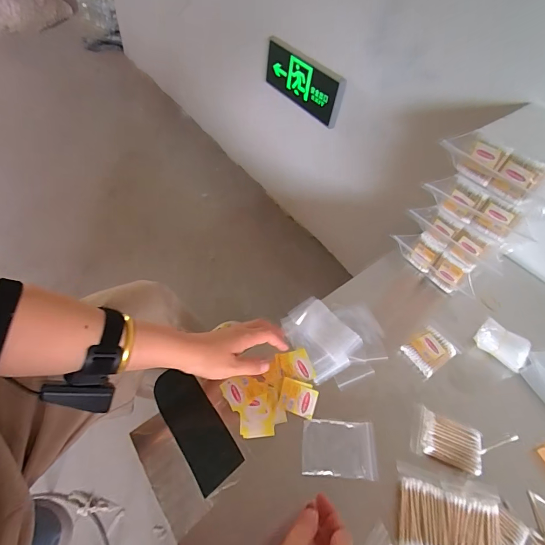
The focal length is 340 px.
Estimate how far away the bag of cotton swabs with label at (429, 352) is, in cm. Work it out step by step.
Edges: (413, 365), (445, 337)
True size ≈ 7.3 cm
Size in the image = √((445 - 413)² + (365 - 337)²) = 43 px
Depth = focal length × true size / size in the image = 340 × 7.3 / 43 = 57.7 cm
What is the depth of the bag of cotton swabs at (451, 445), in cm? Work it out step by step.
Edges: (414, 428), (482, 455)
True size ≈ 10.4 cm
Size in the image = √((482 - 414)² + (455 - 428)²) = 73 px
Depth = focal length × true size / size in the image = 340 × 10.4 / 73 = 48.4 cm
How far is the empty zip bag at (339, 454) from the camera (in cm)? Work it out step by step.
Edges: (301, 451), (375, 451)
True size ≈ 10.3 cm
Size in the image = 375 - 301 = 74 px
Depth = focal length × true size / size in the image = 340 × 10.3 / 74 = 47.3 cm
